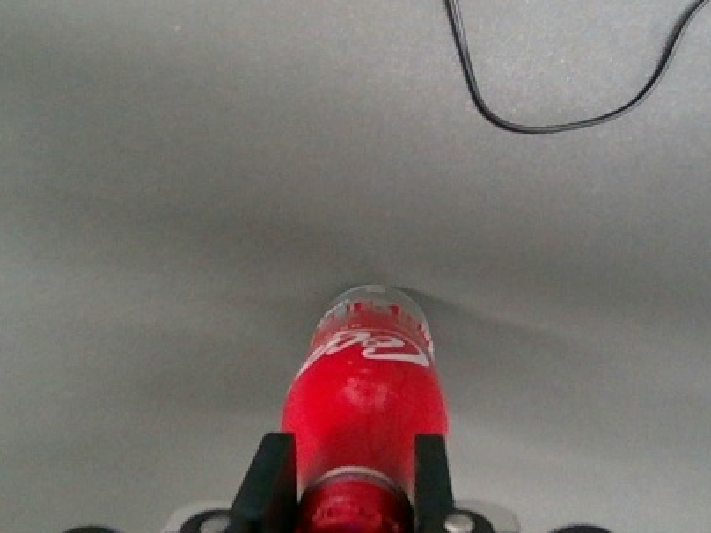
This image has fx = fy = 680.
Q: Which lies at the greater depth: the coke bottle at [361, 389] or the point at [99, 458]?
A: The point at [99, 458].
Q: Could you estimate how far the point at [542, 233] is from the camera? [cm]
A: 32.5 cm.
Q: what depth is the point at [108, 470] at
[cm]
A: 34.6 cm.
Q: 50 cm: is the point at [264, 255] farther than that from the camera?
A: No.
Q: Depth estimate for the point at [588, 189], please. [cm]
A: 32.2 cm.
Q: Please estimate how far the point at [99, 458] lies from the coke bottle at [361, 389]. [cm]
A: 21.7 cm.
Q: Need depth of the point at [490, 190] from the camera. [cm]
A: 32.4 cm.
